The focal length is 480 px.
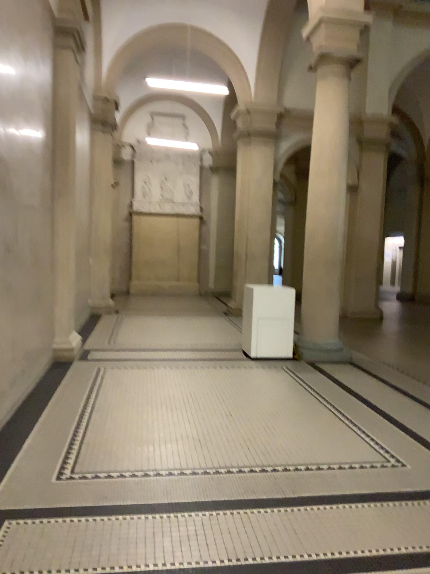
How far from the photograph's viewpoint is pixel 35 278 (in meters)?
4.84

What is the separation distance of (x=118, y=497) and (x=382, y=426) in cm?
240

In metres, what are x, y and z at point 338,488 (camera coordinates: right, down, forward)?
(0.77, 1.29, 3.01)

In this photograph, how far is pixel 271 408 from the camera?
14.7 ft

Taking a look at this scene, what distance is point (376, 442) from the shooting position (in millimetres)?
3777

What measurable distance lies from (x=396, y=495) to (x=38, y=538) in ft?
6.84

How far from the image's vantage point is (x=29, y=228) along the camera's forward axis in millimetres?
4531

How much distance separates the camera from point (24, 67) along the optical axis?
3.99 metres

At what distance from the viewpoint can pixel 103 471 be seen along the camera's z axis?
10.3ft

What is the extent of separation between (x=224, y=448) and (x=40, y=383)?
236 cm

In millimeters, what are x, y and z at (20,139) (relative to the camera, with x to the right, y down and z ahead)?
(-1688, -1260, 4098)

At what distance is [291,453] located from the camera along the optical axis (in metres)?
3.52

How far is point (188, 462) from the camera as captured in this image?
3312 mm

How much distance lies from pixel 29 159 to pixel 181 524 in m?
3.35

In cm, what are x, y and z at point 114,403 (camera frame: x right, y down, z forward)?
(-95, 110, 443)

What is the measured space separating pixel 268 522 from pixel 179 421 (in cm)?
158

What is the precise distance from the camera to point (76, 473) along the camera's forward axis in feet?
10.2
